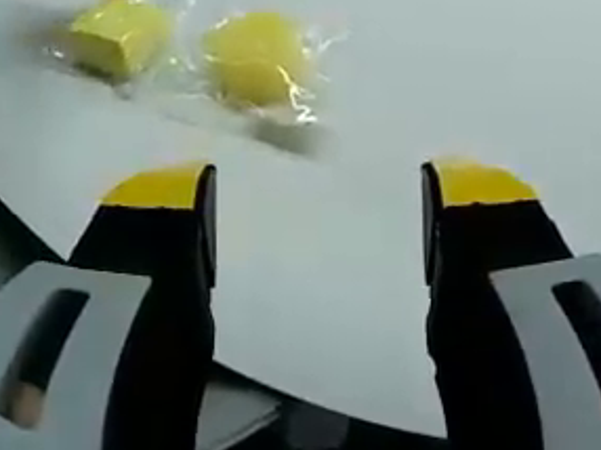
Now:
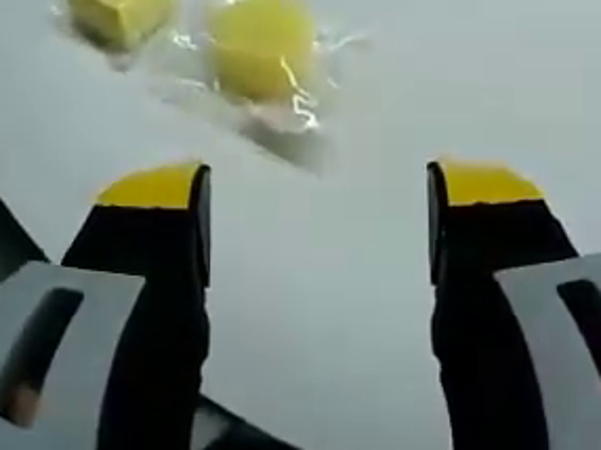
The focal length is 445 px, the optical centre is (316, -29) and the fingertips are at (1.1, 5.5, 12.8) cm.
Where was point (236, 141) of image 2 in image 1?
[240, 141]
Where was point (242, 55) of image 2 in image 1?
[239, 66]
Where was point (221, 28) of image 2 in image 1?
[217, 46]
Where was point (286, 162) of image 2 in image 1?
[289, 154]
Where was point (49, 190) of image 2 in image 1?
[62, 209]
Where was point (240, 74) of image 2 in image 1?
[239, 83]
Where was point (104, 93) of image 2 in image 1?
[111, 119]
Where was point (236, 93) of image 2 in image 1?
[237, 99]
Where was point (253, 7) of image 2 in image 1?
[244, 24]
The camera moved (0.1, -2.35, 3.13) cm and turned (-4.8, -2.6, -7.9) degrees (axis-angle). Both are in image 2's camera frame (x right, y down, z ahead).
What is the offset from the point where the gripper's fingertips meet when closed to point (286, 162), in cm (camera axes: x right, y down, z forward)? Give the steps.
Match in image 1: (289, 154)
Lens distortion: significant, but it mostly cancels in the depth
Without the rotation = (289, 154) rotated by (4.8, 2.6, 7.9) degrees = (288, 108)
Parallax in y = 108 - 162 = -54 px
Pixels from centre = 108 - (-29) = 137 px
Depth = (focal length × move down - pixels from centre × move ahead) / parallax = (445 × (-2.35) - 137 × 3.13) / (-54) = (-1045.75 - 428.81) / (-54) = -1474.56 / (-54) = 27.3 cm
Right of the camera ≈ -2.0 cm
Down from the camera ≈ 12.6 cm
Offset = (right, down, depth) - fingertips = (-2.0, 12.6, 27.3) - (1.1, 5.5, 12.8) = (-3.1, 7.1, 14.5) cm
Between the fingers? no
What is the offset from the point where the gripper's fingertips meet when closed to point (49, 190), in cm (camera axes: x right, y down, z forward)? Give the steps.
Match in image 1: (62, 209)
Lens distortion: too large to triangulate
Depth ≈ 22.8 cm
Right of the camera ≈ -17.6 cm
Down from the camera ≈ 14.4 cm
Offset = (right, down, depth) - fingertips = (-17.6, 14.4, 22.8) - (1.1, 5.5, 12.8) = (-18.7, 8.9, 10.0) cm
Between the fingers? no
